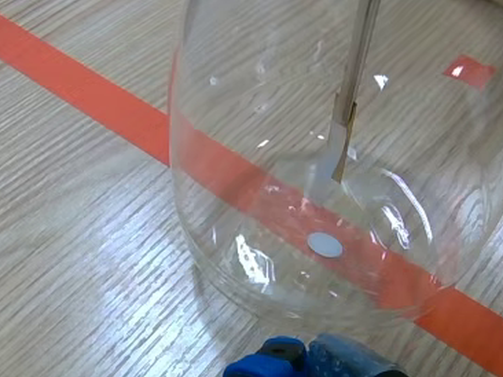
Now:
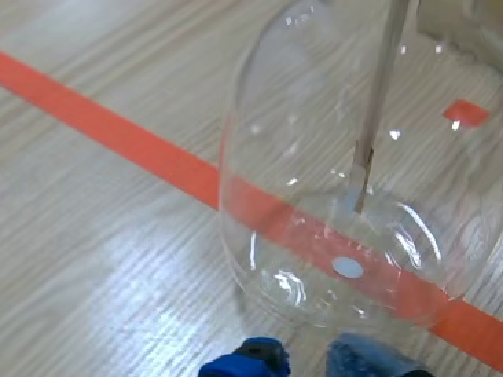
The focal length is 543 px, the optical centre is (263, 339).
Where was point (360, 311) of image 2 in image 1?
[337, 297]
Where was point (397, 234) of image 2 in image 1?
[385, 209]
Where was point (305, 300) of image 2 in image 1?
[274, 282]
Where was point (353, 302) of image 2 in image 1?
[330, 286]
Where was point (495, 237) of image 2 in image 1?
[496, 216]
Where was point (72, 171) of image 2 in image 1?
[15, 122]
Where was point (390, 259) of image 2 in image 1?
[375, 237]
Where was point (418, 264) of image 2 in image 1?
[406, 245]
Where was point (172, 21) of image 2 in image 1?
out of view
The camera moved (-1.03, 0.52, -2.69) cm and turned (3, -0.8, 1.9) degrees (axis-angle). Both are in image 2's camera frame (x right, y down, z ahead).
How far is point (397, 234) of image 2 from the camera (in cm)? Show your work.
Match in image 1: (385, 209)
Lens distortion: small
Without the rotation = (385, 209) rotated by (-3, 0.8, -1.9) degrees = (388, 234)
Shift in x = 388 - 397 = -9 px, too small to triangulate
Depth by eye ≈ 21.8 cm
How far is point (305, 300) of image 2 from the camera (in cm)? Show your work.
Match in image 1: (274, 282)
Lens distortion: small
Without the rotation = (274, 282) rotated by (-3, 0.8, -1.9) degrees = (280, 310)
Shift in x = 280 - 305 = -25 px
Pixels from centre = 280 - 263 = 17 px
Depth = (focal length · move right - pixels from centre · move ahead) / shift = (543 · (-1.03) - 17 · (-2.69)) / (-25) = (-559.29 - (-45.73)) / (-25) = -513.56 / (-25) = 20.5 cm
